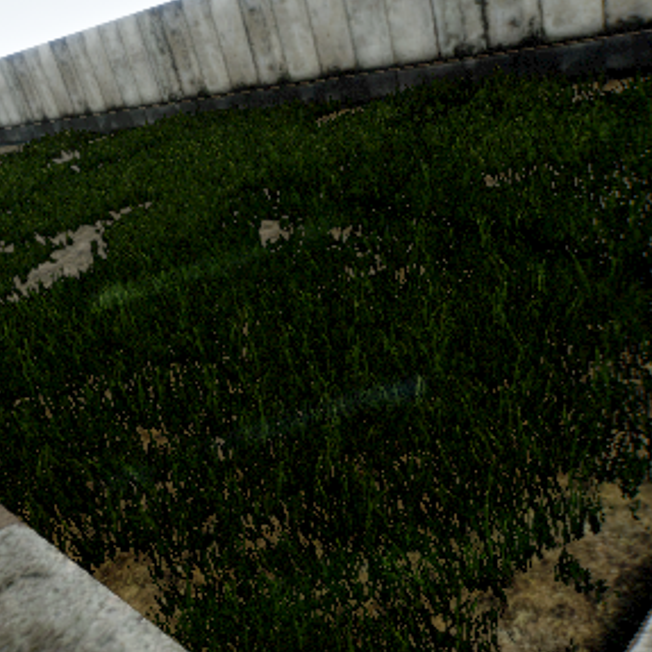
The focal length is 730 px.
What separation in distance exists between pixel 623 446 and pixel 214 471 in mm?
2887

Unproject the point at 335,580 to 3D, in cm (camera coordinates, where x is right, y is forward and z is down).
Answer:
(3, 460, 160)

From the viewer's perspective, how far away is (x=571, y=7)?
49.0ft

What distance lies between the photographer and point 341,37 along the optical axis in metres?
18.6

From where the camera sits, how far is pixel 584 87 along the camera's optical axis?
14.4 m

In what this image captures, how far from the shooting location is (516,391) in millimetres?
5960

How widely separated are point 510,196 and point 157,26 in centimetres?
1713

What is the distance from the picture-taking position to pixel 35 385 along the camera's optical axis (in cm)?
819

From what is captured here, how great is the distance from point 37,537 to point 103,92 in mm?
24738

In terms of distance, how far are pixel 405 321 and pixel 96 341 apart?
12.4ft

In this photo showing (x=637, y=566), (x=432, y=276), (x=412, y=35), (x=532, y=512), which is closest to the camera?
(x=637, y=566)

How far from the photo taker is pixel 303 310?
8.09 metres

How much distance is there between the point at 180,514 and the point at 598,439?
10.2 feet

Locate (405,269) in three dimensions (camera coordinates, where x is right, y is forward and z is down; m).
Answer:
(0.89, 8.82, -0.67)

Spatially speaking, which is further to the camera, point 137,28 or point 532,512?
point 137,28

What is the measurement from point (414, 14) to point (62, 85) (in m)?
16.8

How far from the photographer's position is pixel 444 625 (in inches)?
173

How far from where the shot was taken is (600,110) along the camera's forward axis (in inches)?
489

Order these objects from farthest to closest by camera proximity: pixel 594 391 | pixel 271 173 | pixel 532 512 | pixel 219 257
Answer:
pixel 271 173
pixel 219 257
pixel 594 391
pixel 532 512

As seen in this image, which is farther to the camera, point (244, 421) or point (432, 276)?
point (432, 276)

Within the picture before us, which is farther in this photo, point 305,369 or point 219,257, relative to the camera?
point 219,257

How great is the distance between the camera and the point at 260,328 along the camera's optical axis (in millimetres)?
7548

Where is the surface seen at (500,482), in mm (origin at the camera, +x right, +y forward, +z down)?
(1163, 5165, 1077)
